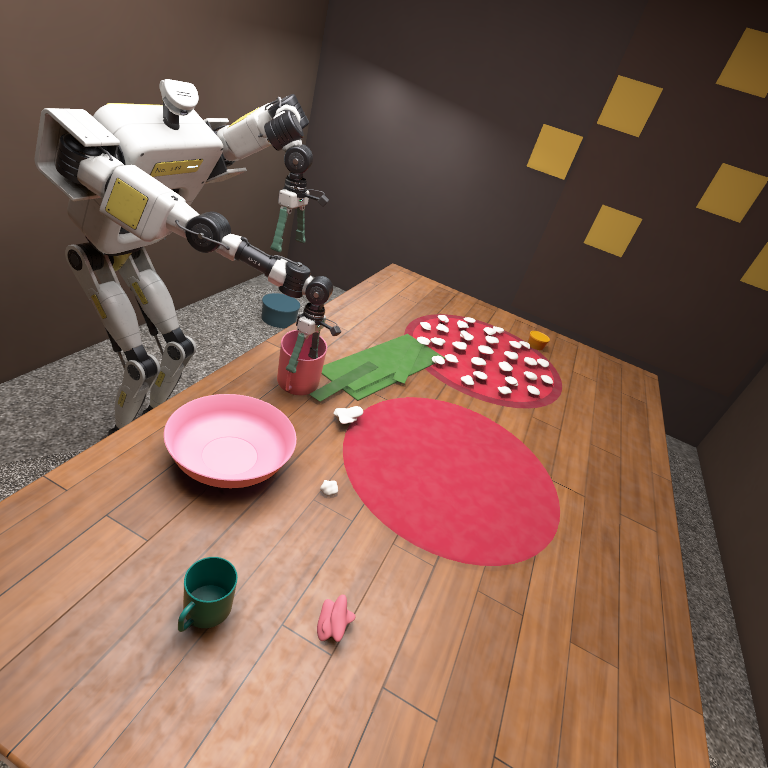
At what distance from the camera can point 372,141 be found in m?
3.616

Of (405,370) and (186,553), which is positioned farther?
(405,370)

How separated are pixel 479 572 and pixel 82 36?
8.264ft

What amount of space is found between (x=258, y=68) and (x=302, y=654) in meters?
3.230

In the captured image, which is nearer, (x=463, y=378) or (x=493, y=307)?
(x=463, y=378)

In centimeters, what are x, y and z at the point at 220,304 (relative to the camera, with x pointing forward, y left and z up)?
(351.3, 115.8, 56.3)

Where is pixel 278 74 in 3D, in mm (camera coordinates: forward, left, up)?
(3195, 680, 1994)

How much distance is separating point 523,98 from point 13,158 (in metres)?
2.777

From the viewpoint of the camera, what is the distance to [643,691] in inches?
44.68

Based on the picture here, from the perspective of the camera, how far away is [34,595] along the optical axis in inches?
37.82

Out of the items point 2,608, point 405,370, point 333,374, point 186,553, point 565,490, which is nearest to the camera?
point 2,608

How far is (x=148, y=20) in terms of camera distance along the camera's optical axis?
224.5 centimetres

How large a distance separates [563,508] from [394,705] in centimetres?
84.9

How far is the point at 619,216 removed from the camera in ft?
10.474

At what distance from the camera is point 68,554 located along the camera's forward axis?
1042mm

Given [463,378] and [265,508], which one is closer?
[265,508]

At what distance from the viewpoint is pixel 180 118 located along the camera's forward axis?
159.9cm

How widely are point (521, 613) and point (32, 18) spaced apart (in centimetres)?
259.6

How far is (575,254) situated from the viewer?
339.9cm

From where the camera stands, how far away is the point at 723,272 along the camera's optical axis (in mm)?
3105

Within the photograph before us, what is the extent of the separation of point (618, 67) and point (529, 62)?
0.514 meters

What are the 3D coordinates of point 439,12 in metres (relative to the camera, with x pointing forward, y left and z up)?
(3.111, -0.348, 2.331)

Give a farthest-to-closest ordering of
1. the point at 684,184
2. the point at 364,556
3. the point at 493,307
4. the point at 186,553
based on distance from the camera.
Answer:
1. the point at 684,184
2. the point at 493,307
3. the point at 364,556
4. the point at 186,553
